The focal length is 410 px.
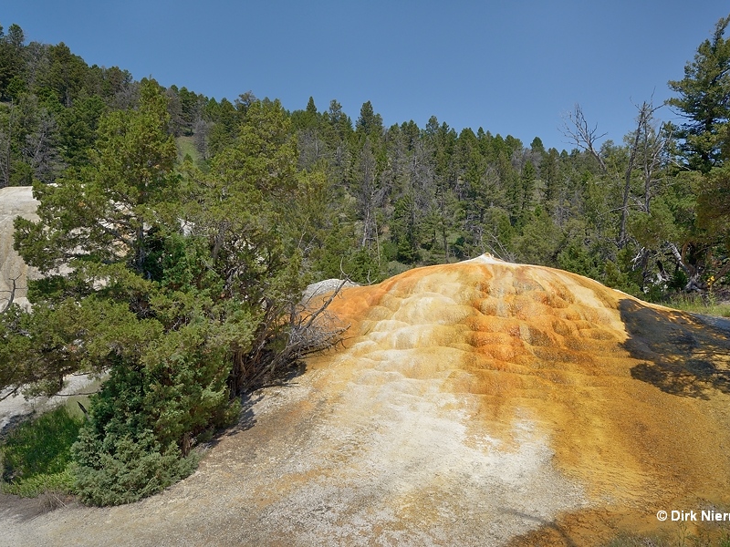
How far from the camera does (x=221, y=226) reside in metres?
9.60

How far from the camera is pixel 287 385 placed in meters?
11.9

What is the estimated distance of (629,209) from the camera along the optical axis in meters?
23.1

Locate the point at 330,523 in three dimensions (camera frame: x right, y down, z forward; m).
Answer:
(-0.52, 3.82, 6.29)

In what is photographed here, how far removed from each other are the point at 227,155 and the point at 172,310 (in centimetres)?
496

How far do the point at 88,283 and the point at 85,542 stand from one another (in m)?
4.65

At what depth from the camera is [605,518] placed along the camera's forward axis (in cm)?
601

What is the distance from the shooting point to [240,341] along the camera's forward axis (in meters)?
8.76

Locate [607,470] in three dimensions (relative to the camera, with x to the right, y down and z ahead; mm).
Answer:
(4348, 3542, 7259)

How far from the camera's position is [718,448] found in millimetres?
7331

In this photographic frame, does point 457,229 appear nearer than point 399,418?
No

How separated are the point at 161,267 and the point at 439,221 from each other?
38.2 metres

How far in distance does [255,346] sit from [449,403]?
18.0ft

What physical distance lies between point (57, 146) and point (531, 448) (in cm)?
4958

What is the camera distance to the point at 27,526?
740cm

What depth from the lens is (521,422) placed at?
900 cm

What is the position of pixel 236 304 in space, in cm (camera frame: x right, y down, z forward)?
(-296, 70, 956)

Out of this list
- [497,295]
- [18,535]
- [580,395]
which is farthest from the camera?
[497,295]

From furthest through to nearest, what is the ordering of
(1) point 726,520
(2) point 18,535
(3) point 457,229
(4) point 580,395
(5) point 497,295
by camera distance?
(3) point 457,229 → (5) point 497,295 → (4) point 580,395 → (2) point 18,535 → (1) point 726,520

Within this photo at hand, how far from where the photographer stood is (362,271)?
75.1 ft

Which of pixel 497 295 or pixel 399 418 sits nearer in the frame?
pixel 399 418

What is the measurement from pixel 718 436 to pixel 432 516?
5.85m
